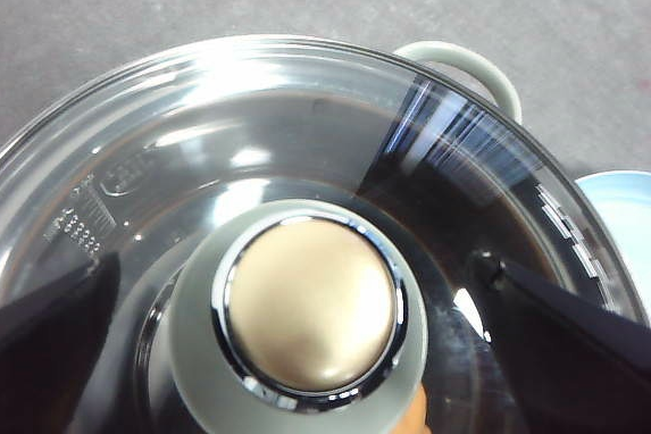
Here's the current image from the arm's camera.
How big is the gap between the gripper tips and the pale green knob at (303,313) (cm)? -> 1.5 cm
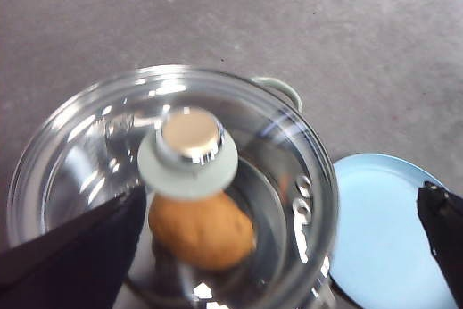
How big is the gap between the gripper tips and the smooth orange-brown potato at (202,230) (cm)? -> 21.8 cm
